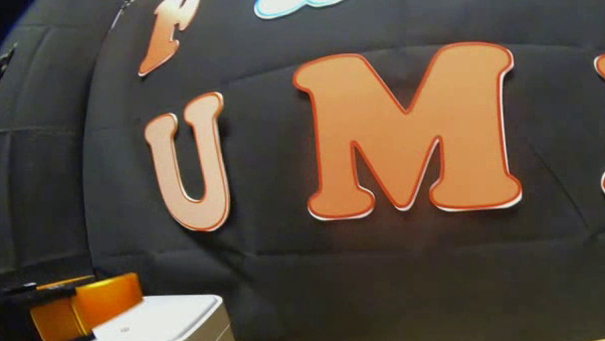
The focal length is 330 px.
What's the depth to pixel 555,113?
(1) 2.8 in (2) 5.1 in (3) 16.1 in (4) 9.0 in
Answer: 3
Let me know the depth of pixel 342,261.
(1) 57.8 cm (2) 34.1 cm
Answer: 1
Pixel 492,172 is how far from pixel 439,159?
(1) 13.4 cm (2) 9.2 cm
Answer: 2
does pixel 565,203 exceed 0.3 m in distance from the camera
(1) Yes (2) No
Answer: 1
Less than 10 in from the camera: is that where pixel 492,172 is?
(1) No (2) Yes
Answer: 1
